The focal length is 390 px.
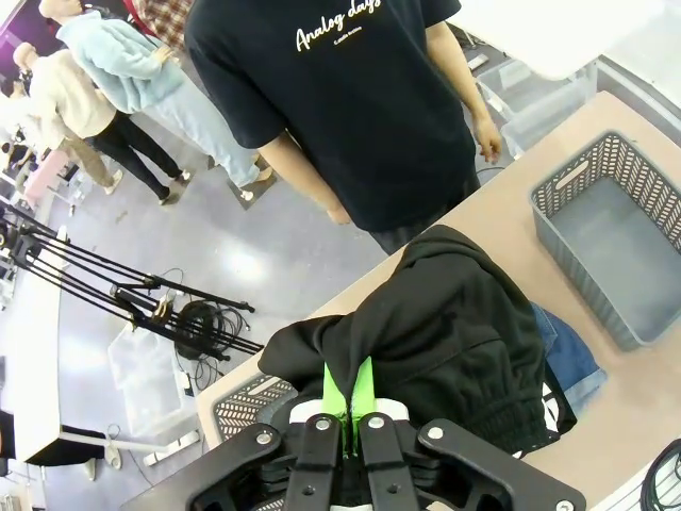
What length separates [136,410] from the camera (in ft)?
6.503

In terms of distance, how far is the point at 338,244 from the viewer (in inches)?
75.47

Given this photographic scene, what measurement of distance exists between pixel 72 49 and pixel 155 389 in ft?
6.095

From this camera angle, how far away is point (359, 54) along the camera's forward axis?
0.548m

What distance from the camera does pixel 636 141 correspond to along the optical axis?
0.587 m

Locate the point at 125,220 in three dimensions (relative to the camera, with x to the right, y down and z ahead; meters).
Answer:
(-1.930, -0.332, 3.089)

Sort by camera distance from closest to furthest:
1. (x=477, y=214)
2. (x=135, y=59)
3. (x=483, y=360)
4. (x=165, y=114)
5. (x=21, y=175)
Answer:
(x=483, y=360)
(x=477, y=214)
(x=135, y=59)
(x=165, y=114)
(x=21, y=175)

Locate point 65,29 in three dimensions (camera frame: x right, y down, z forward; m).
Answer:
(-1.184, -0.987, 1.135)

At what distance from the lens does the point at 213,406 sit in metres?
0.652

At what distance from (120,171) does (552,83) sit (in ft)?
13.044

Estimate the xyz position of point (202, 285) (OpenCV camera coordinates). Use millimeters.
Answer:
(-840, 171, 2262)

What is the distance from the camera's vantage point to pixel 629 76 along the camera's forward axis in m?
1.470

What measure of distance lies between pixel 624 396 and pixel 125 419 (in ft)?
8.773

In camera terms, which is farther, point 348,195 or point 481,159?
point 481,159

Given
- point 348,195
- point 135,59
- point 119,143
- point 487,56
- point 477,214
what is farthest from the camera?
point 119,143

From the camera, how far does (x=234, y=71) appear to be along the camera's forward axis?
54.0 centimetres

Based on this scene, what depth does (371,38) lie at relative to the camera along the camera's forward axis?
536mm

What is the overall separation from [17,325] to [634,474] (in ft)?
8.870

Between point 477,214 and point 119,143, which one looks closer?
point 477,214

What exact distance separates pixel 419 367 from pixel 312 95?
54.1 centimetres

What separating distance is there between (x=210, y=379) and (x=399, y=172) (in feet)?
5.494

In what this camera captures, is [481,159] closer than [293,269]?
Yes

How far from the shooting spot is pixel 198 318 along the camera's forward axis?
213.5 centimetres
